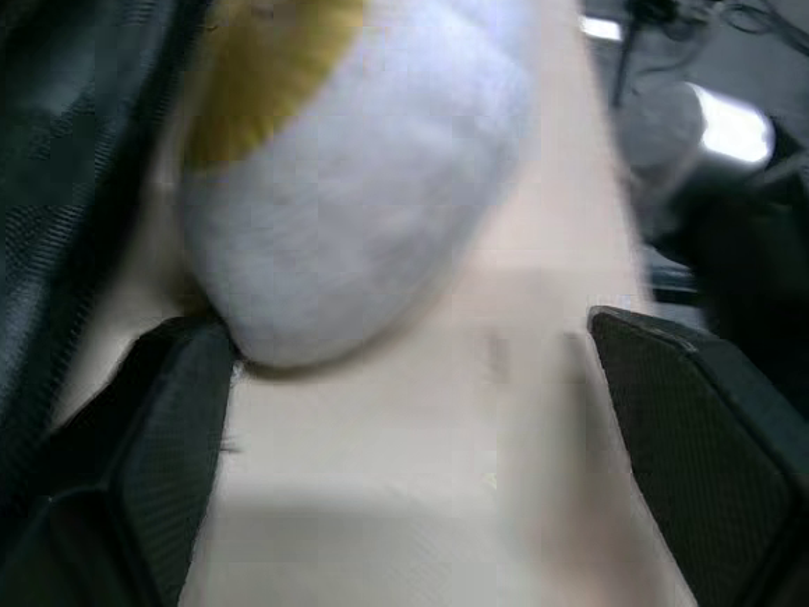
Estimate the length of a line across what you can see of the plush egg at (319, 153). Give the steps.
Real span ≈ 4.8 cm
Opposite edges: (184, 153), (518, 153)
Apparent span = 518 - 184 = 334 px
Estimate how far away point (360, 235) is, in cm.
7.5
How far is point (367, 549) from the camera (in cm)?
8.7
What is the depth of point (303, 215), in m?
0.074
